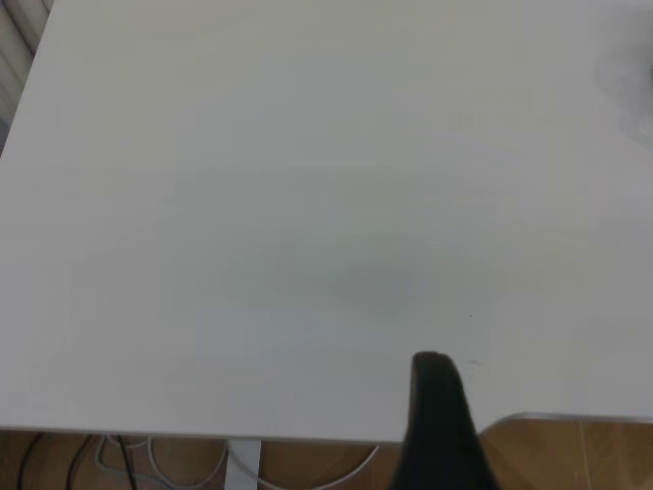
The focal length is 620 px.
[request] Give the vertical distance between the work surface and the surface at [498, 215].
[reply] 0mm
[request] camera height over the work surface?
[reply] 458mm
